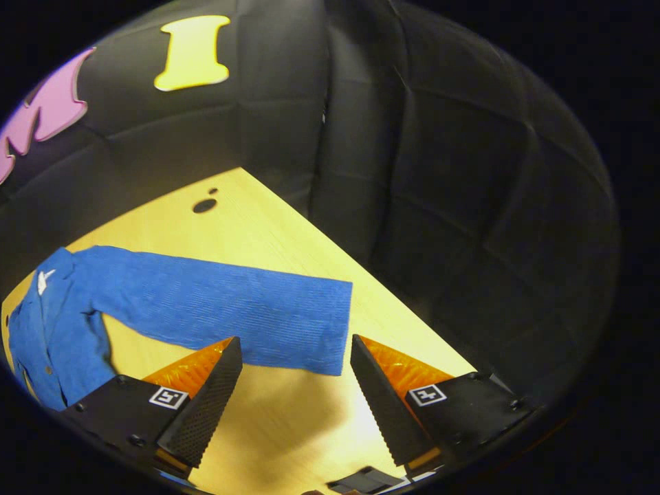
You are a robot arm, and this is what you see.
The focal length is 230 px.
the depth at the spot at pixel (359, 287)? Around 27.4 centimeters.
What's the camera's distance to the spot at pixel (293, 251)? The spot at pixel (293, 251) sits about 30.6 centimeters away.
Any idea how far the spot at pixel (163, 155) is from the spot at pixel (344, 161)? I'd say 51.6 centimeters.
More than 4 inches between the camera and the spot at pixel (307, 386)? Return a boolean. True
